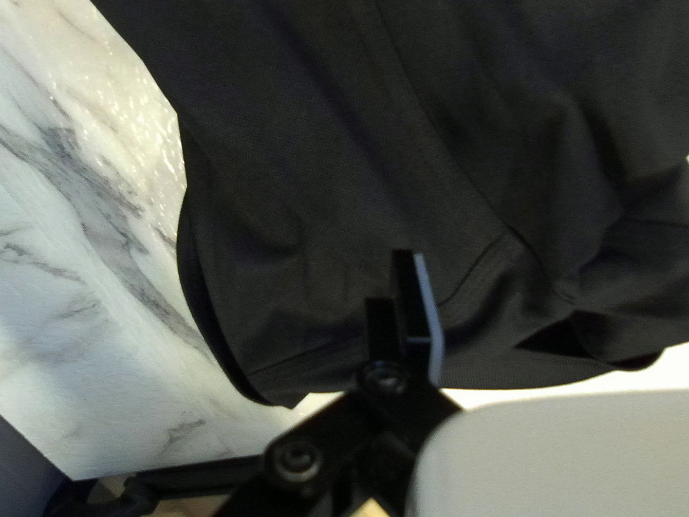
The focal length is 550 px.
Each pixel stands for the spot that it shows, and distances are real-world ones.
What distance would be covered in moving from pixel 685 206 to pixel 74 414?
37.2 centimetres

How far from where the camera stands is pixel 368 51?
16.9cm

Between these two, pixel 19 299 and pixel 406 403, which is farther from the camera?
pixel 19 299

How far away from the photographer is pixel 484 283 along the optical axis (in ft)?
0.601

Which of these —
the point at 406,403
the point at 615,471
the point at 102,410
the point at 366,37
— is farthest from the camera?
the point at 102,410

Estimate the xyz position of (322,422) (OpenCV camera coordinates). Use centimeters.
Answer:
(-0.4, 3.0, 9.9)

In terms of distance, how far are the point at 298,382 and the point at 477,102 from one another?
0.130 meters

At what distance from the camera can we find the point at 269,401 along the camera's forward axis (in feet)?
0.800

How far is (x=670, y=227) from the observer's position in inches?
6.49

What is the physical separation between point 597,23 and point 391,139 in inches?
2.62

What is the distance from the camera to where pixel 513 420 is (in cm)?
7.4

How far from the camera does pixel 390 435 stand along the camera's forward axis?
0.097m

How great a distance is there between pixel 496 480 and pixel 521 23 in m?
0.140

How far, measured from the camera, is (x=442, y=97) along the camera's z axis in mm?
174

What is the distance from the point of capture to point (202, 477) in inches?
14.71

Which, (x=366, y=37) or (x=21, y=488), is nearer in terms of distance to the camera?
(x=366, y=37)

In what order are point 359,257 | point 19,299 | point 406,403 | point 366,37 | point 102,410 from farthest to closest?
point 102,410 → point 19,299 → point 359,257 → point 366,37 → point 406,403

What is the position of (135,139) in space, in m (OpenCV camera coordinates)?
(-0.089, -0.051, 0.238)

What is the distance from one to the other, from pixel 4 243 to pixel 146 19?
0.617 feet

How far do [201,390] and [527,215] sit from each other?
0.756 feet

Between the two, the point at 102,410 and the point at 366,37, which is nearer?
the point at 366,37

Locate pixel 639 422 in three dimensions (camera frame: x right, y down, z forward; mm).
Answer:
(39, 22, 73)

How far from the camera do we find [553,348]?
0.207 m
